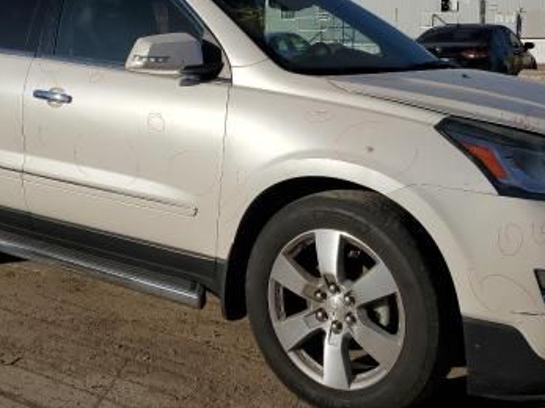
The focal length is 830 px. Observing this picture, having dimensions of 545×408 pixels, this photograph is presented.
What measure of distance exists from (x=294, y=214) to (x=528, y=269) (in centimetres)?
87

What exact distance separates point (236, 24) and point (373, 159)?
0.99m

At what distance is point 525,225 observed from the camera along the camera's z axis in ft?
8.98

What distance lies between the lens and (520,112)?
3.04m

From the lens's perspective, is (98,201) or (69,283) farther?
(69,283)

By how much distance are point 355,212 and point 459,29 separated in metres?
13.8

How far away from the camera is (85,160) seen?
3726 mm

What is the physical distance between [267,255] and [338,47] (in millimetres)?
1219

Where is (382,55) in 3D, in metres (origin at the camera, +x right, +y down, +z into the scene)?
(0.53, -0.72, 4.01)

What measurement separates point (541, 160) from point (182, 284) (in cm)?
155

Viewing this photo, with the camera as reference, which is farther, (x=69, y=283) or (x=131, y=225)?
(x=69, y=283)

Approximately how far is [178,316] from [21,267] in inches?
51.2

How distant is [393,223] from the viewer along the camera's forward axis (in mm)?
2914

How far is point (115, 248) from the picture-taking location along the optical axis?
3.75 metres

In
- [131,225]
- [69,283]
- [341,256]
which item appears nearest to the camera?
[341,256]

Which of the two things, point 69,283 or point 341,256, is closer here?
point 341,256

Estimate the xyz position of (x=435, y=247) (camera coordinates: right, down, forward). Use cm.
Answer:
(57, 15, 293)

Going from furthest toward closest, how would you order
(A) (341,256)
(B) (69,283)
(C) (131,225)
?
(B) (69,283) > (C) (131,225) > (A) (341,256)

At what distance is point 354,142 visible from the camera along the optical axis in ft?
9.92

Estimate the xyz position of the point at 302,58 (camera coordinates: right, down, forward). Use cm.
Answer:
(13, -63, 360)

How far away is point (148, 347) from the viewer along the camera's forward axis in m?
3.84

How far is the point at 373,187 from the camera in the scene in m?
2.97

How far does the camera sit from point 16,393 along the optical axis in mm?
3313
